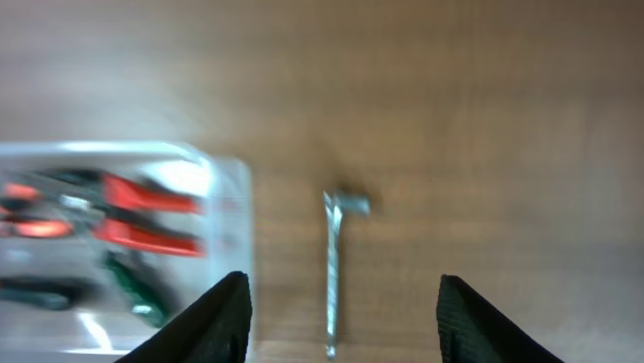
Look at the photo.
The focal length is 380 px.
**Question:** Left or right: which way must the jaws travel to line up with the pliers at (100, 200)? Tell me briefly.
**Answer:** Left, as far as I can tell.

**Question:** I need the distance from the fingertips to the small metal-headed hammer. Give it in inches. Tell me briefly.
**Answer:** 7.5in in a straight line.

**Question:** What is the projected distance from the fingertips to the pliers at (100, 200) along the approach direction, in inches? Tell me briefly.
**Answer:** Approx. 6.6in.

